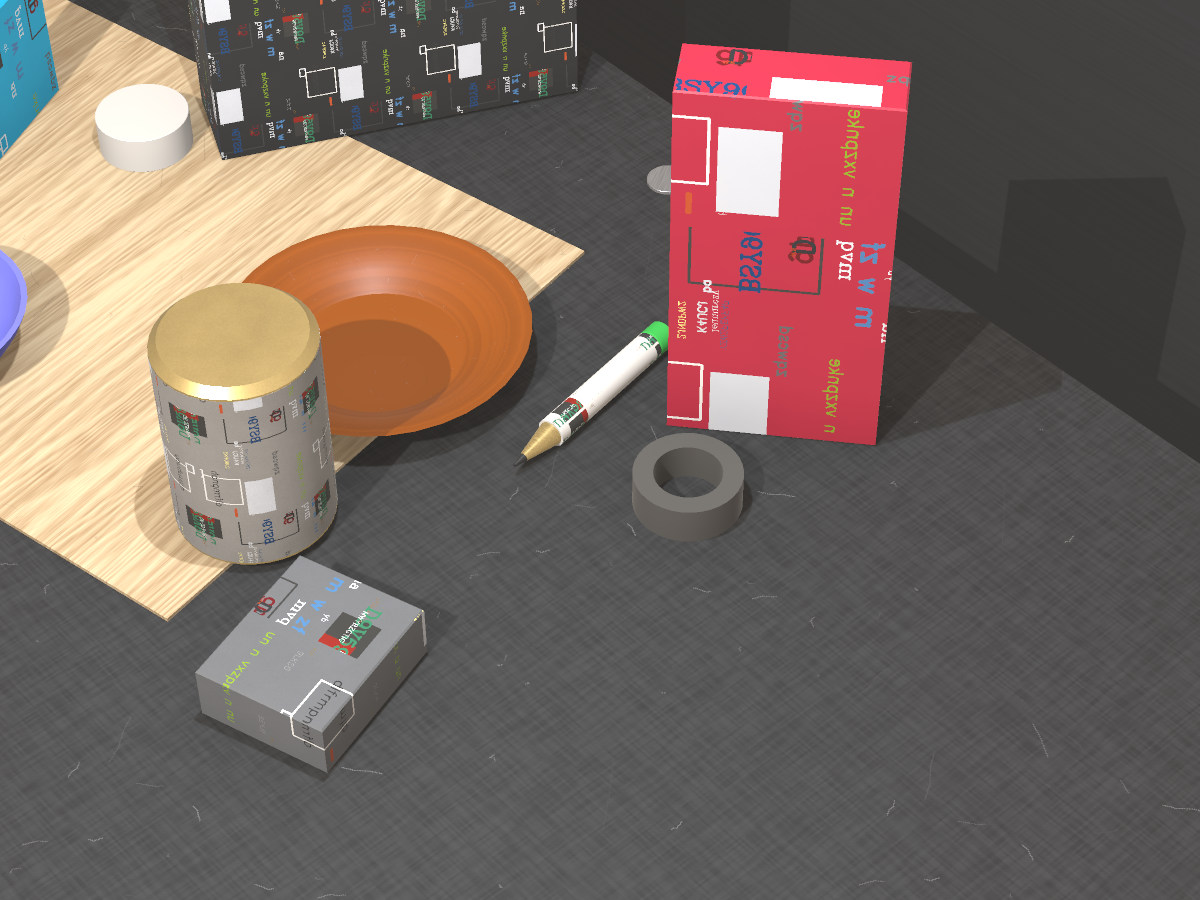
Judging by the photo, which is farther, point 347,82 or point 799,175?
point 347,82

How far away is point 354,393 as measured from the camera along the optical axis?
1270 mm

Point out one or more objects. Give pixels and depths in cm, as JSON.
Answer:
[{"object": "cylinder", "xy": [144, 127], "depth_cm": 138.8}, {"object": "plate", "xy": [405, 323], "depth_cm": 130.5}]

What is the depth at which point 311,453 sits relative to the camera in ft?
3.827

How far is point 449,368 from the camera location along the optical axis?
1282mm

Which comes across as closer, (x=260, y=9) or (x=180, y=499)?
(x=180, y=499)

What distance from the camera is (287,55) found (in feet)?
4.483

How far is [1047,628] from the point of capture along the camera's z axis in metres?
1.171

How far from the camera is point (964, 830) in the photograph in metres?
1.094

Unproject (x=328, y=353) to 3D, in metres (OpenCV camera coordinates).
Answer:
(-0.131, -0.047, 1.290)

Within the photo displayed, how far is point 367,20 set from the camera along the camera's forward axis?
1367 mm

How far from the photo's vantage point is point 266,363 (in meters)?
1.130

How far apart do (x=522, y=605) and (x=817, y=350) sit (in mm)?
178

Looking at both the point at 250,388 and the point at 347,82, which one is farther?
the point at 347,82

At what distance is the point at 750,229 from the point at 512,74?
0.293m

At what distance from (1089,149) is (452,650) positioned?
0.589m

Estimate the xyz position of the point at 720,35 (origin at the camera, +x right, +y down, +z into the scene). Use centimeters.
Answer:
(8.1, -27.7, 178.6)

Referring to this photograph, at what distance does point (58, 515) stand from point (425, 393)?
0.181 m
